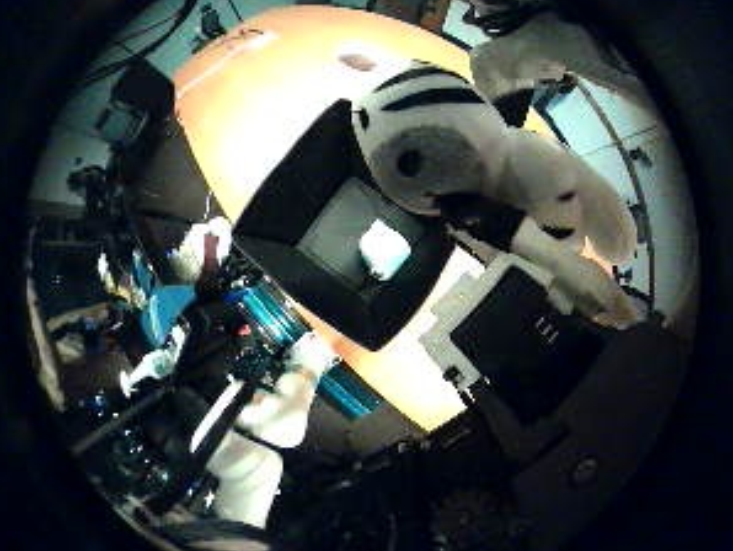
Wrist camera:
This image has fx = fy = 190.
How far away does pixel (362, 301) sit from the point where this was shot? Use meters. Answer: Estimated at 0.497 m.
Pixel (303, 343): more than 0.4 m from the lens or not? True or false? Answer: True.
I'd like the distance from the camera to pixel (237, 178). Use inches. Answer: Roughly 19.5 in.
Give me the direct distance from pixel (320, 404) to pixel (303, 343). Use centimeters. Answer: Roughly 120.2 cm.
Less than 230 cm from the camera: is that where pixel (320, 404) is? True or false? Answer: True.
